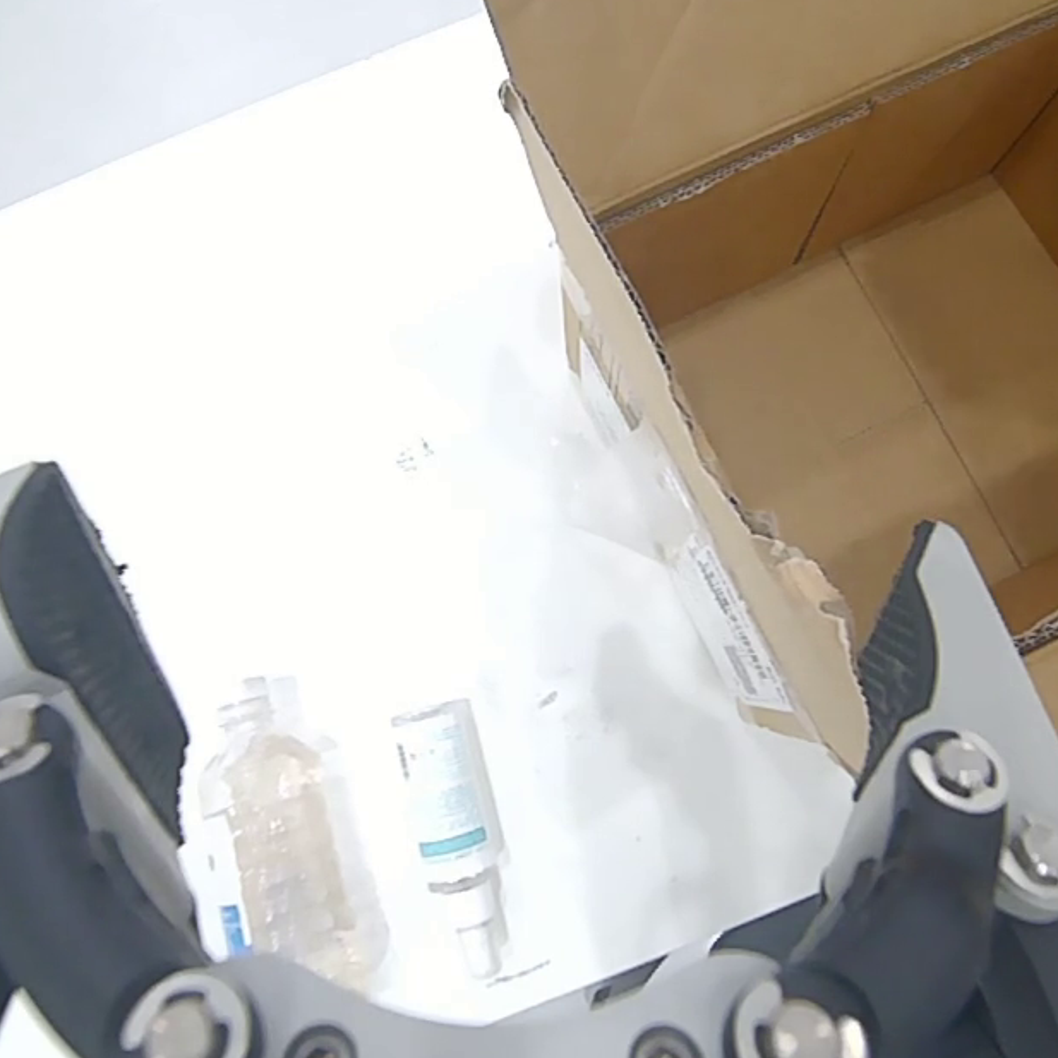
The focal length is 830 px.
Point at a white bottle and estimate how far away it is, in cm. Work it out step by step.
Location: (438, 743)
Edges: (427, 709), (492, 978)
Apparent size = sqrt((492 - 427)^2 + (978 - 709)^2) = 277 px
True size ≈ 14.4 cm
Depth = focal length * true size / apparent size = 830 * 14.4 / 277 = 43.1 cm
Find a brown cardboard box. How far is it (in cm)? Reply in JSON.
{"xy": [925, 208], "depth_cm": 49.9}
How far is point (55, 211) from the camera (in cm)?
56.4
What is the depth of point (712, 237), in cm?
41.2
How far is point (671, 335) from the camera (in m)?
0.502
